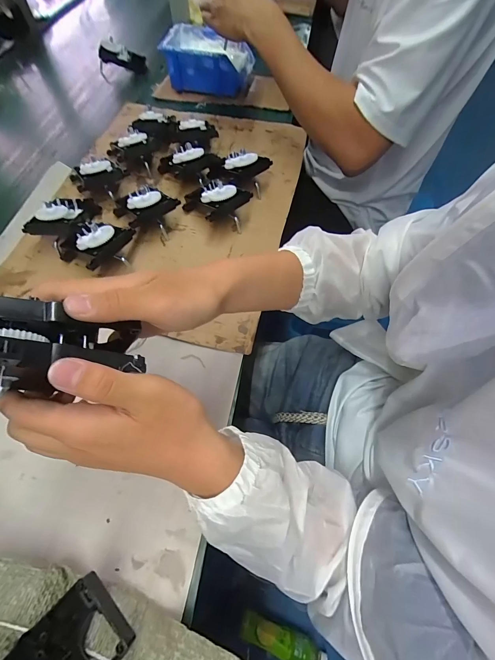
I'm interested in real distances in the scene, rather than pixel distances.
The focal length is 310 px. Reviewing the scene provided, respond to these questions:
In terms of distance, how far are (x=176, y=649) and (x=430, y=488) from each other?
22.7 centimetres

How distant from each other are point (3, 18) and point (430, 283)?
1.38 m

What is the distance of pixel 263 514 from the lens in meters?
0.23

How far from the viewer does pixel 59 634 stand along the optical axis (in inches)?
9.13

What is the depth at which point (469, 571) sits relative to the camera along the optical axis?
0.19 metres

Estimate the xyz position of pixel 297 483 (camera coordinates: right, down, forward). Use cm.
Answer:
(4.5, 13.9, 27.9)

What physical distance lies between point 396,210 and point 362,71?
1.129ft

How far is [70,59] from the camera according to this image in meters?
1.14

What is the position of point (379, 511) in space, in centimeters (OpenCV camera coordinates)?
(12.0, 16.5, 27.9)

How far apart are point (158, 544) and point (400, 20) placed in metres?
0.67

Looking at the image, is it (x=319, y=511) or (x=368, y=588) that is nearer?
(x=368, y=588)

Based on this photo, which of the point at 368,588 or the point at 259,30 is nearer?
the point at 368,588

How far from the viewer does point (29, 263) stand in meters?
0.46

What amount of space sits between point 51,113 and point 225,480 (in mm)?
1418

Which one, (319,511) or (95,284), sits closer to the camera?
(95,284)

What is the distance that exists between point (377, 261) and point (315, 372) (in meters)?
0.22

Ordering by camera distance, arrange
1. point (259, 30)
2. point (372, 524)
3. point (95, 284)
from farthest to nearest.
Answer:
1. point (259, 30)
2. point (372, 524)
3. point (95, 284)

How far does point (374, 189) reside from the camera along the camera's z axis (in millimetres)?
644

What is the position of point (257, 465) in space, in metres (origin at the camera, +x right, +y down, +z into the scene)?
(0.008, 0.110, 0.251)

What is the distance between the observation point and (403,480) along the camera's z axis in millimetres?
258

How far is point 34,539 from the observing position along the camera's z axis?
293mm

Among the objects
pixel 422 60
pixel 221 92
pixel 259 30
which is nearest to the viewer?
pixel 422 60

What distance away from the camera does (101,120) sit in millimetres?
864
